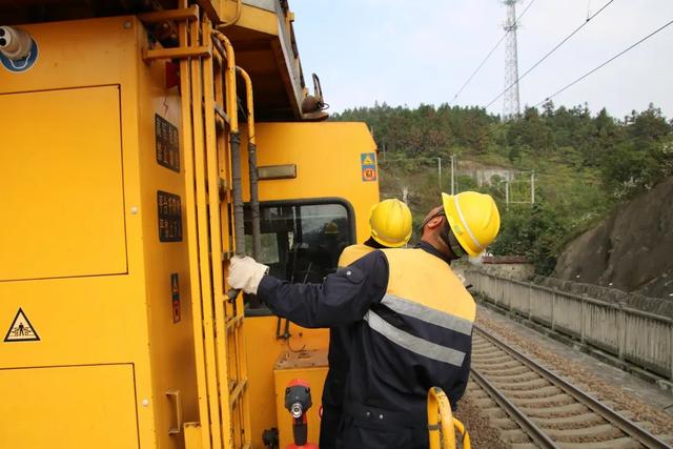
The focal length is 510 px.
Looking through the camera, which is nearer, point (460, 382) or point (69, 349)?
point (69, 349)

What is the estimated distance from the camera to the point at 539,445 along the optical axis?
5.96 metres

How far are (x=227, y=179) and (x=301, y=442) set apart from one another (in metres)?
1.38

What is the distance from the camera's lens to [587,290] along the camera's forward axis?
12336 millimetres

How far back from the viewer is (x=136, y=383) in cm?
210

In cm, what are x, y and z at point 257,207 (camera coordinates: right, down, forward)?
(-41, -9, 263)

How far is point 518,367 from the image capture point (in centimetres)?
985

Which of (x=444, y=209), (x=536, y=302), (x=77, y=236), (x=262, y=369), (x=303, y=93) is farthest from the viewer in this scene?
(x=536, y=302)

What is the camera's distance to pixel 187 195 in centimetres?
211

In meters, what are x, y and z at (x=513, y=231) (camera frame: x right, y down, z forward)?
(11.41, 0.47, 32.72)

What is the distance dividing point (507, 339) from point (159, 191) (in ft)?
39.4

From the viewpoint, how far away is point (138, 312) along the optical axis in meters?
2.10

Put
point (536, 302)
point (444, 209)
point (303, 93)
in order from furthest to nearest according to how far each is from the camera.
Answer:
point (536, 302) > point (303, 93) > point (444, 209)

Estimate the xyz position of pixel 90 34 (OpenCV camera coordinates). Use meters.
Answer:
(-1.03, -0.80, 2.12)

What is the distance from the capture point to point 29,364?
82.4 inches

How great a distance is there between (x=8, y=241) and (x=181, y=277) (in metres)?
0.75

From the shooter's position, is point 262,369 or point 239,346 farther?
point 262,369

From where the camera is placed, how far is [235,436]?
2516 millimetres

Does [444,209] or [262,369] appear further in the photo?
[262,369]

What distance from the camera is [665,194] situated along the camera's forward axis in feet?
66.3

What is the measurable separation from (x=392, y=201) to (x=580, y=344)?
9728 millimetres

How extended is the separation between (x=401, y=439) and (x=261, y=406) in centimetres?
167

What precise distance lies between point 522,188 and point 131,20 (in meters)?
64.1
